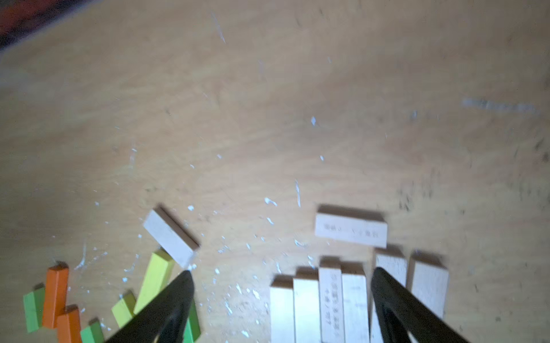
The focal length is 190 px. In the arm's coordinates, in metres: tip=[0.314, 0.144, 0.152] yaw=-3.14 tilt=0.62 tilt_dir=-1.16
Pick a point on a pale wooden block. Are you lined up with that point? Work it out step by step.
Pale wooden block: at (346, 229)
Going straight down, the gripper lands at: (308, 228)
Error right in the image ≈ 0.042 m
Error up in the image ≈ 0.003 m
Image right, in the arm's axes = (cos(yaw), sin(yaw)) = (cos(-3.14), sin(-3.14)) = (-1.000, -0.002)
Image up, in the arm's axes = (-sin(yaw), cos(yaw)) = (0.002, -1.000)
Move = error right · image right + error up · image up = 0.042 · (-1.000, -0.002) + 0.003 · (0.002, -1.000) = (-0.042, -0.003) m
New position = tip + move = (0.314, 0.144) + (-0.042, -0.003) = (0.272, 0.141) m
Length of the move = √((-0.042)² + (-0.003)²) = 0.042 m
Lined up (within 0.02 m)? 0.042 ≥ 0.02, so no
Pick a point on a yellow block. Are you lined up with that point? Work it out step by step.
Yellow block: at (161, 263)
Going straight down, the gripper lands at: (308, 228)
Error right in the image ≈ -0.203 m
Error up in the image ≈ -0.056 m
Image right, in the arm's axes = (cos(yaw), sin(yaw)) = (cos(-3.14), sin(-3.14)) = (-1.000, -0.002)
Image up, in the arm's axes = (-sin(yaw), cos(yaw)) = (0.002, -1.000)
Move = error right · image right + error up · image up = -0.203 · (-1.000, -0.002) + (-0.056) · (0.002, -1.000) = (0.203, 0.056) m
New position = tip + move = (0.314, 0.144) + (0.203, 0.056) = (0.517, 0.200) m
Length of the move = √(0.203² + 0.056²) = 0.211 m
Lined up (within 0.02 m)? 0.211 ≥ 0.02, so no
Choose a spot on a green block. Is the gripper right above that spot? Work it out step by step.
Green block: at (90, 330)
Going straight down, the gripper lands at: (308, 228)
Error right in the image ≈ -0.334 m
Error up in the image ≈ -0.163 m
Image right, in the arm's axes = (cos(yaw), sin(yaw)) = (cos(-3.14), sin(-3.14)) = (-1.000, -0.002)
Image up, in the arm's axes = (-sin(yaw), cos(yaw)) = (0.002, -1.000)
Move = error right · image right + error up · image up = -0.334 · (-1.000, -0.002) + (-0.163) · (0.002, -1.000) = (0.334, 0.164) m
New position = tip + move = (0.314, 0.144) + (0.334, 0.164) = (0.648, 0.308) m
Length of the move = √(0.334² + 0.164²) = 0.372 m
Lined up (within 0.02 m)? 0.372 ≥ 0.02, so no
